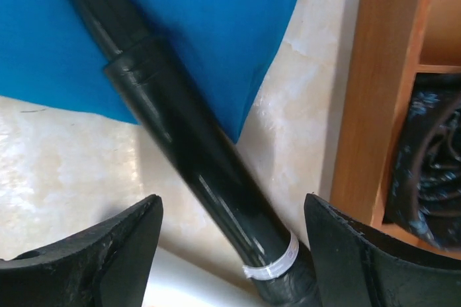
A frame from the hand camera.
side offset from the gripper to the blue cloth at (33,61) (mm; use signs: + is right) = -91
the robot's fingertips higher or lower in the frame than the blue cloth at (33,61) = lower
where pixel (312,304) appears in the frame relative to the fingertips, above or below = below
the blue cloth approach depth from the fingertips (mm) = 38
